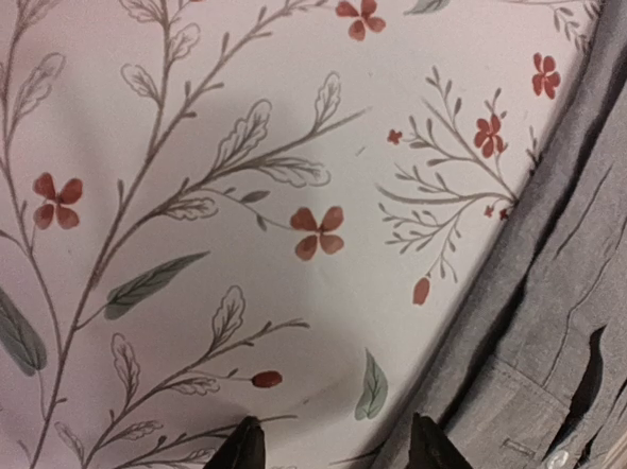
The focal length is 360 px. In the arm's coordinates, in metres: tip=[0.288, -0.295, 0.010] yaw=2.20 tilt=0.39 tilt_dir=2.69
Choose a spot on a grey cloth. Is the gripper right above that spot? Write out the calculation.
Grey cloth: at (570, 310)
Where the gripper would land: (327, 414)
Offset right in the image: about 0.098 m
Offset up in the image: about 0.019 m
Image right, in the arm's axes = (cos(yaw), sin(yaw)) = (cos(2.20), sin(2.20)) = (-0.589, 0.808)
Image up, in the arm's axes = (-sin(yaw), cos(yaw)) = (-0.808, -0.589)
Move = offset right * image right + offset up * image up = 0.098 * (-0.589, 0.808) + 0.019 * (-0.808, -0.589) = (-0.073, 0.068) m
Target = tip + move = (0.288, -0.295) + (-0.073, 0.068) = (0.215, -0.227) m
Length of the move = sqrt((-0.073)^2 + 0.068^2) = 0.100 m
Lined up (within 0.02 m)? 0.100 >= 0.02, so no
